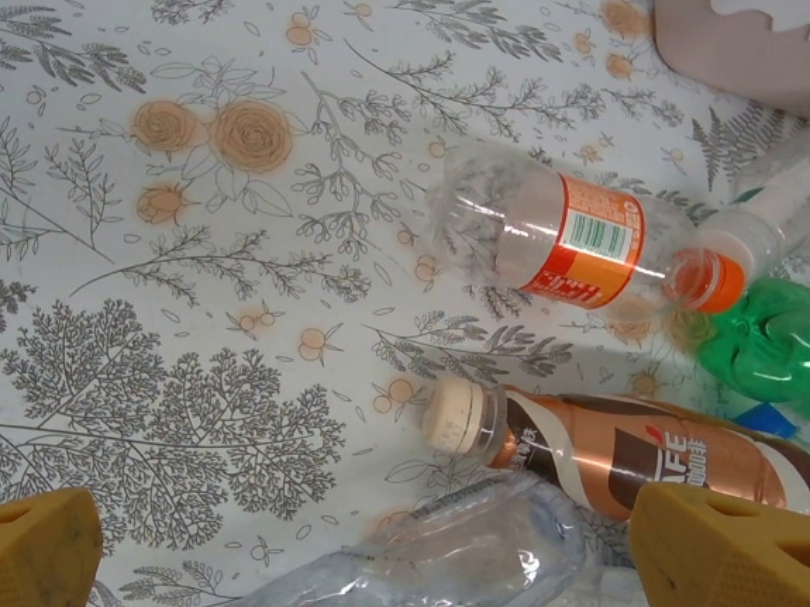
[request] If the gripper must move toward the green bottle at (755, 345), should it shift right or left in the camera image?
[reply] Right
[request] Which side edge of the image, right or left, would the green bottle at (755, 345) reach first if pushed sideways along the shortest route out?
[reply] Right
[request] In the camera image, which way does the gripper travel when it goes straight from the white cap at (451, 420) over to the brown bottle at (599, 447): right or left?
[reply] Right
